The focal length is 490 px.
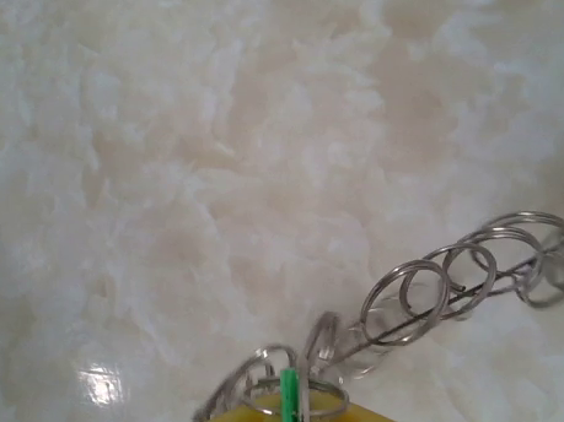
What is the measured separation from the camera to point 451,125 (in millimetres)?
259

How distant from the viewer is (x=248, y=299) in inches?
10.12

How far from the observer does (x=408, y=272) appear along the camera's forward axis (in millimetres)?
241

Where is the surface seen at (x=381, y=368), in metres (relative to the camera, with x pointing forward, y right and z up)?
(0.231, 0.049, -0.077)

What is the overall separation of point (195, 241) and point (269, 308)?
0.06 meters

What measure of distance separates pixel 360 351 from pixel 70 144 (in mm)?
222

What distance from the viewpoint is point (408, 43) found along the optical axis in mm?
279

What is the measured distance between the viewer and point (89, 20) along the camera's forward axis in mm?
342

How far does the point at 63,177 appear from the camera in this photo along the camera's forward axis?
309mm

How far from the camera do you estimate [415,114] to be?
26.5cm

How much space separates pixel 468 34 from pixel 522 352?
6.82 inches

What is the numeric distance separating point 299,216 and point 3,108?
22.5 centimetres

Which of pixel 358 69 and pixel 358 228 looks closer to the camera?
pixel 358 228

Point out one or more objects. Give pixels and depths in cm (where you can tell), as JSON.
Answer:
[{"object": "green tag", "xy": [291, 418], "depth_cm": 7.2}, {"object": "keyring", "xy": [455, 276]}]

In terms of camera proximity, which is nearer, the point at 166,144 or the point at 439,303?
the point at 439,303

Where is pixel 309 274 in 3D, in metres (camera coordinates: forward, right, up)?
(0.253, 0.014, -0.033)

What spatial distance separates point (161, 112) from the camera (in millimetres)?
305

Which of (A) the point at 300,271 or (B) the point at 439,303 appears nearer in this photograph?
(B) the point at 439,303
